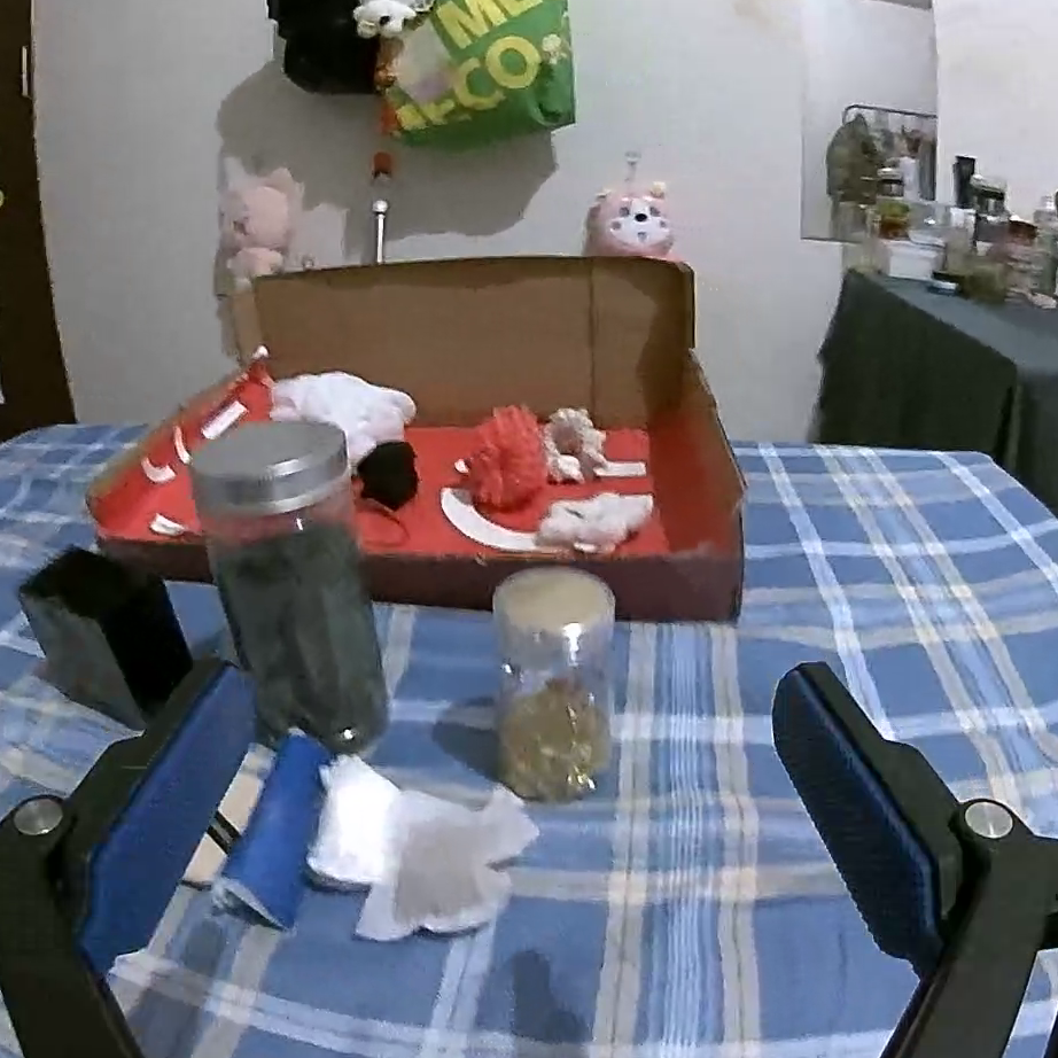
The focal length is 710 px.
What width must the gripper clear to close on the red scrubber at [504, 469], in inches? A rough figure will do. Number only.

2

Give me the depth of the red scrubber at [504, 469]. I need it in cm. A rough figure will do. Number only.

43

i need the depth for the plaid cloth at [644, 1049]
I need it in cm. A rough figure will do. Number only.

15

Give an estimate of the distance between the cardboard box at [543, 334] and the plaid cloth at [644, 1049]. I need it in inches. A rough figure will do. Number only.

19

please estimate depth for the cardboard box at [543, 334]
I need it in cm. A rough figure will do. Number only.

55

